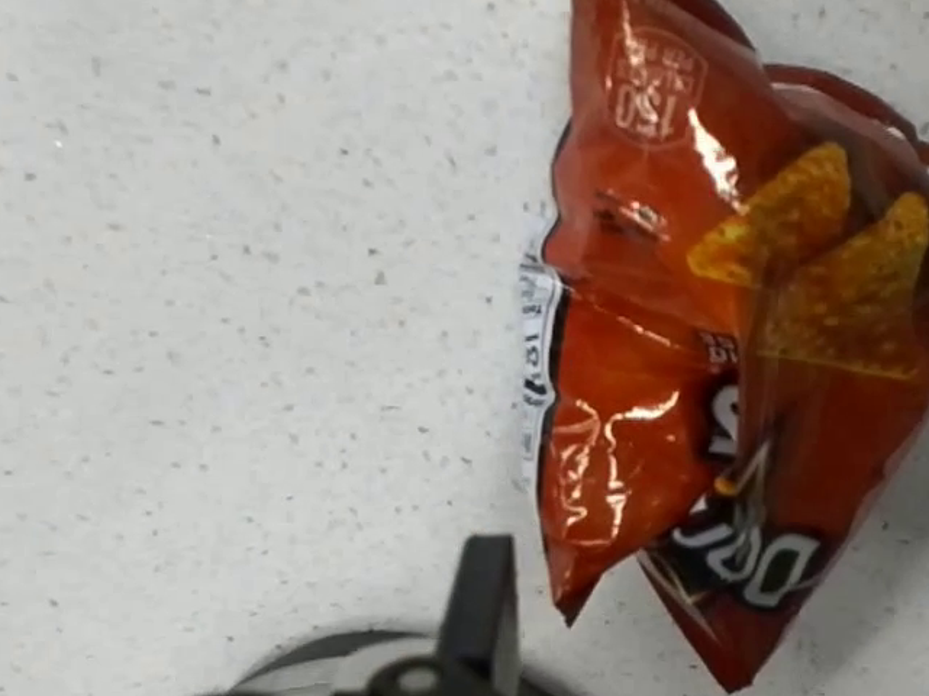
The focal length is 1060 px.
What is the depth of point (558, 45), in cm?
22.8
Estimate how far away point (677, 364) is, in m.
0.22
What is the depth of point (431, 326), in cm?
26.6
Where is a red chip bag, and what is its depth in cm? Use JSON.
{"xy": [789, 255], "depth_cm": 19.8}
